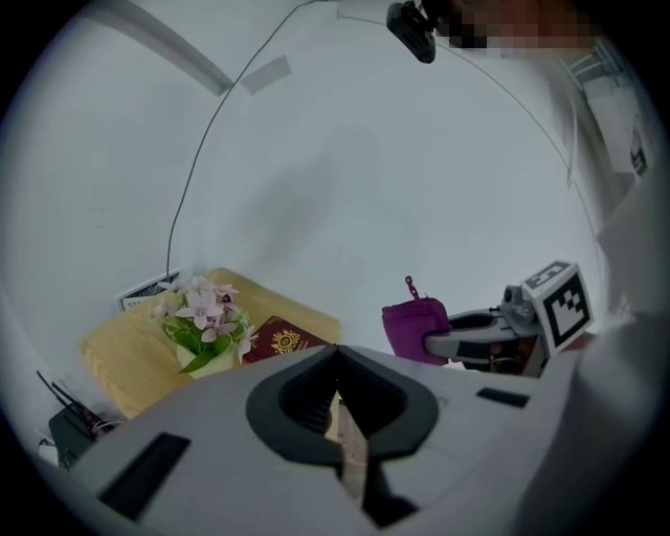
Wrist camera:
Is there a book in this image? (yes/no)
yes
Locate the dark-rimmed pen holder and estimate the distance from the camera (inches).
I don't see any dark-rimmed pen holder in this image.
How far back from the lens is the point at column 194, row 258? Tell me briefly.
Somewhere near 22.0 inches.
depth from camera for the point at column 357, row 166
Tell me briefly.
About 19.4 inches.
